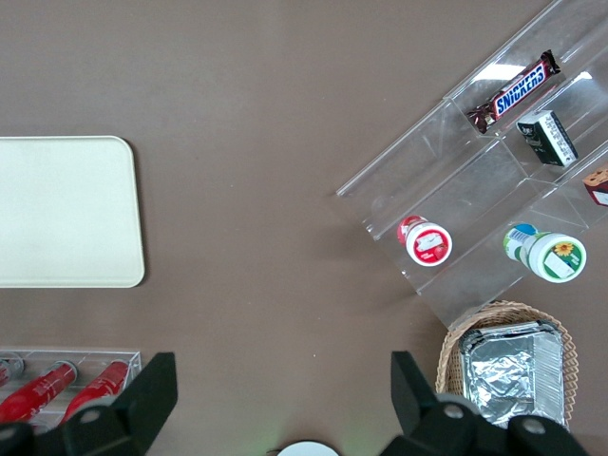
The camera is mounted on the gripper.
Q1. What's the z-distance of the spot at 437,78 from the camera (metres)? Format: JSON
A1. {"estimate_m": 0.573}

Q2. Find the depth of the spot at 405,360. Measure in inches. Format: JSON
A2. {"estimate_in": 5.0}

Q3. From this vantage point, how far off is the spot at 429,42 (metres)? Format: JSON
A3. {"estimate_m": 0.562}

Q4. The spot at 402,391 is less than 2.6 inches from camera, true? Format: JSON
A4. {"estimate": false}

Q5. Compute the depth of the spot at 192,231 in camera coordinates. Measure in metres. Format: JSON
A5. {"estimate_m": 0.634}

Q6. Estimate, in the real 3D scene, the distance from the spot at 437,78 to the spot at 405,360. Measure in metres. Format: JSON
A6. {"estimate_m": 0.545}

